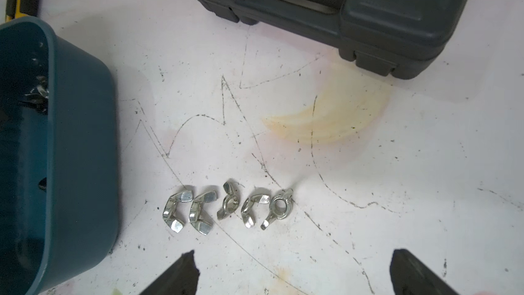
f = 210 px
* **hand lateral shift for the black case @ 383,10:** 6 centimeters right
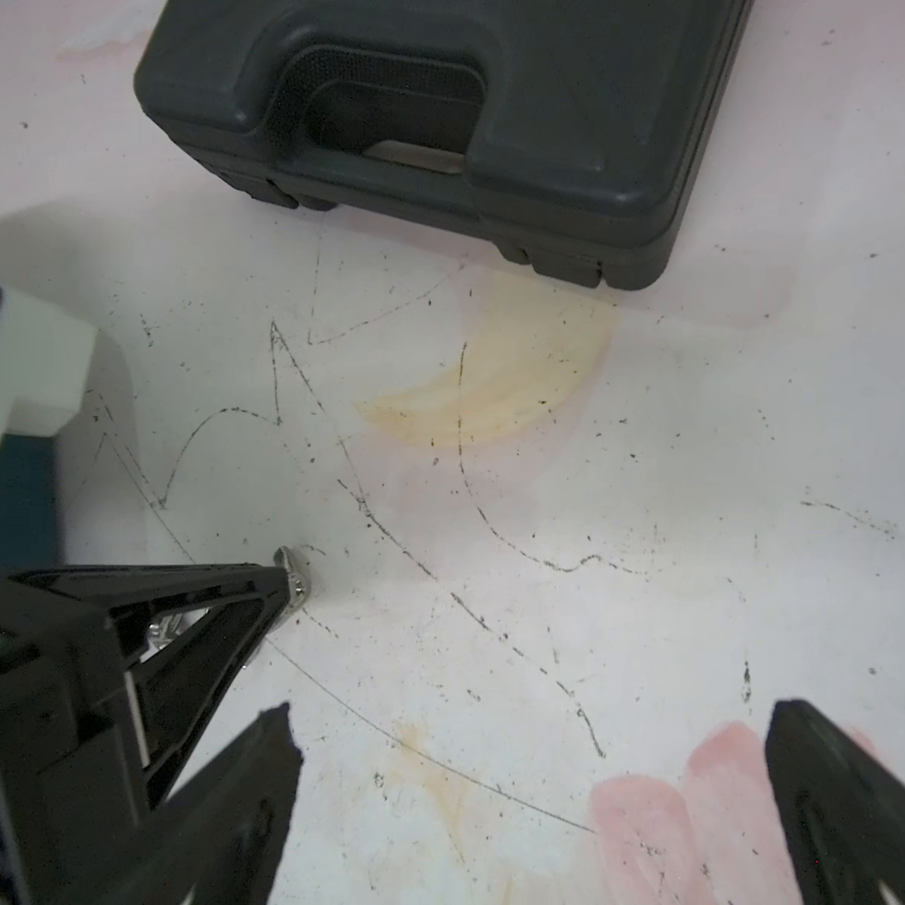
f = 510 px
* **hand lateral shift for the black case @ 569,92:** 1 centimeter right
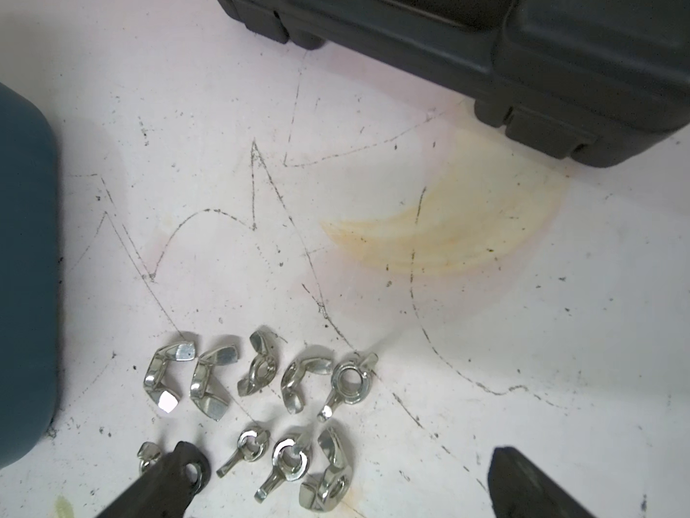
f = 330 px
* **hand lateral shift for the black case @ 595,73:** 8 centimeters right
